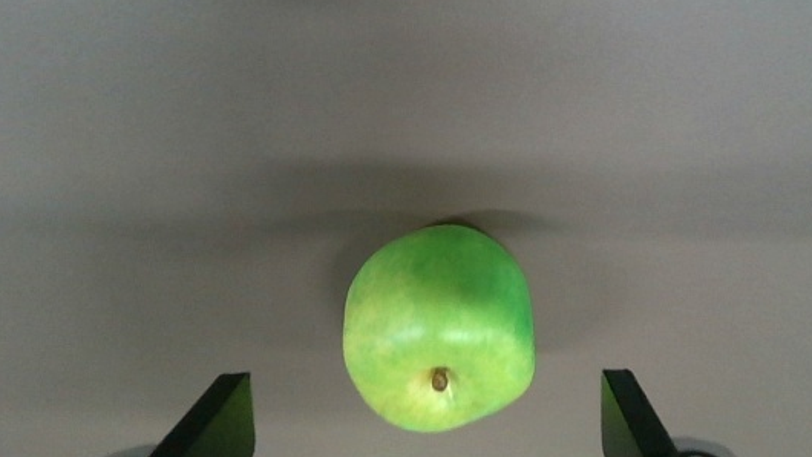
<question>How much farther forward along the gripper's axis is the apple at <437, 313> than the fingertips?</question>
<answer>About 5.3 cm, forward only.</answer>
